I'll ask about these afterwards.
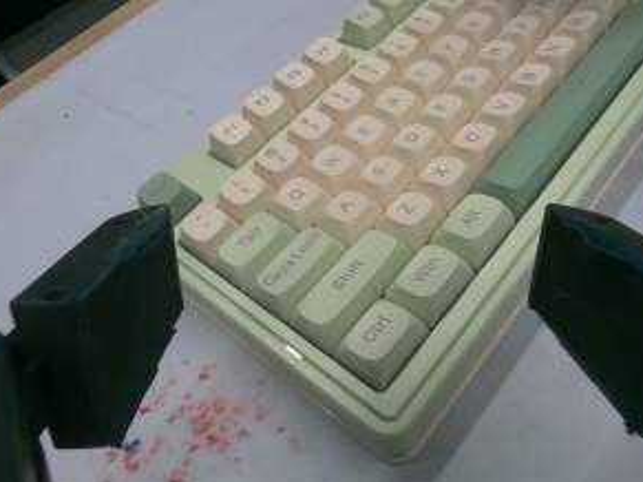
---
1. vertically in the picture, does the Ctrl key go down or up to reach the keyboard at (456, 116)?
up
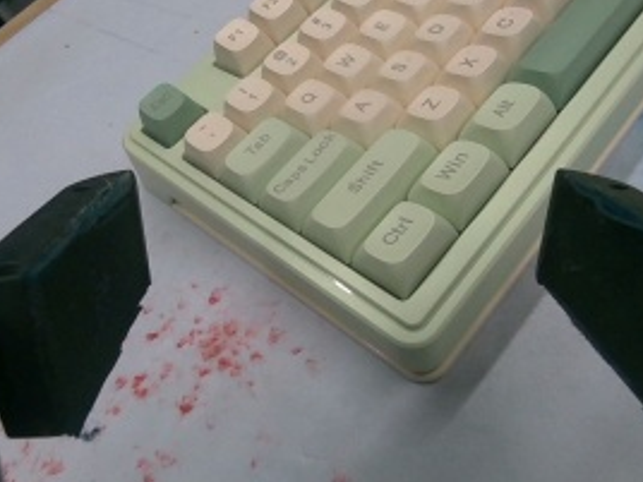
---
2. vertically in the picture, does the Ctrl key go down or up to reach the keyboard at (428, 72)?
up
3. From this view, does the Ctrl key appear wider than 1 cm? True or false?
True
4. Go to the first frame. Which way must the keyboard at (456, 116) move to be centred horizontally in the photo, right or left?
left
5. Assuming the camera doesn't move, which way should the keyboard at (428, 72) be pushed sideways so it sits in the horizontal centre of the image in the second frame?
left
